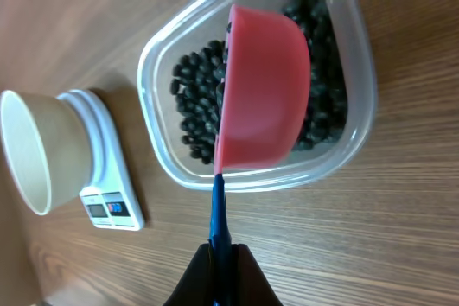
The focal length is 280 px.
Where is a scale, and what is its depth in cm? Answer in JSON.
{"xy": [108, 197], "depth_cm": 41.7}
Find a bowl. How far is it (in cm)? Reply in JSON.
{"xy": [196, 26], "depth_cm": 18.6}
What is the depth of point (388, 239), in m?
0.198
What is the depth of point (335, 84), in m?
0.159
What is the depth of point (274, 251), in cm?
26.6
